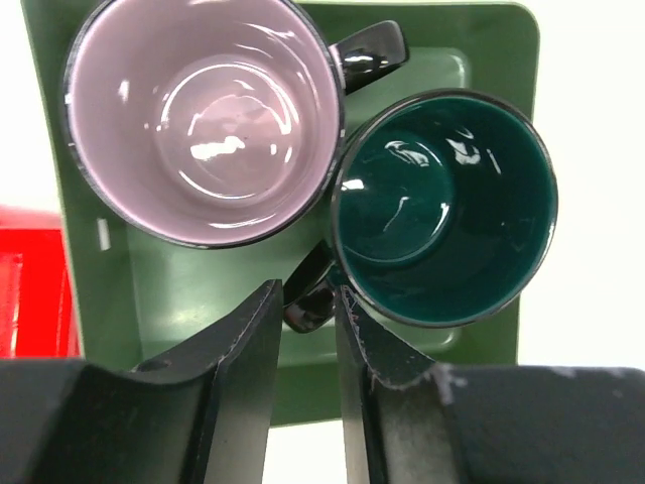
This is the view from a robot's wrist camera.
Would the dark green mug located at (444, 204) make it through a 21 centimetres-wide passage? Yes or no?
Yes
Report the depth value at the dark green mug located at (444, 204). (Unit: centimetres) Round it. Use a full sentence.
The depth of the dark green mug located at (444, 204) is 21 centimetres.
